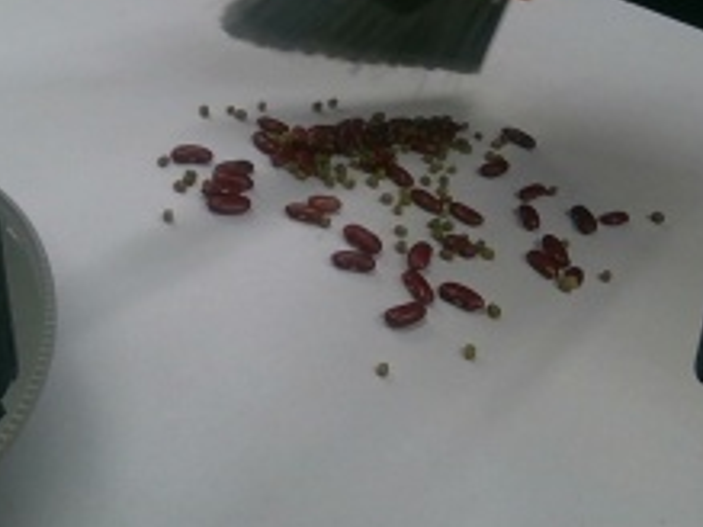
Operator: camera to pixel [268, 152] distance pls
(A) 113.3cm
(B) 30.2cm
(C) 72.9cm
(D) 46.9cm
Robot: B
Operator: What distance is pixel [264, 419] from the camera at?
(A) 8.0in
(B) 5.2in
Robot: A
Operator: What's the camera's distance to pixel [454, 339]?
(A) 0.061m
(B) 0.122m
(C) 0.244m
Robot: C
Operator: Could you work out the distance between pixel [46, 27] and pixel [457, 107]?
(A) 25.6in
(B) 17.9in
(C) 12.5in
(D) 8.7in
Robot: D
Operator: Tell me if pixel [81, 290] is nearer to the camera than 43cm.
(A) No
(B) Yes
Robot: B
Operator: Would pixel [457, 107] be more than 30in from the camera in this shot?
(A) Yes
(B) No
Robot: B
